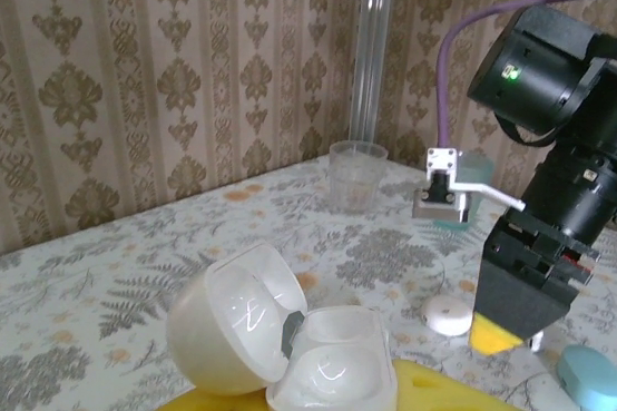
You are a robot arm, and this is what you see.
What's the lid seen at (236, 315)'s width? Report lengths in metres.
Somewhere near 0.020 metres.
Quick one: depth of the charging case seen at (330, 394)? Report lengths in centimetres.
Around 6.5 centimetres.
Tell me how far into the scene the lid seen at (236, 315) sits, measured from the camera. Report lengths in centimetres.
Its depth is about 6.6 centimetres.
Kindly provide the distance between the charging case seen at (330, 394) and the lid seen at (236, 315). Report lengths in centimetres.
I'd say 1.8 centimetres.
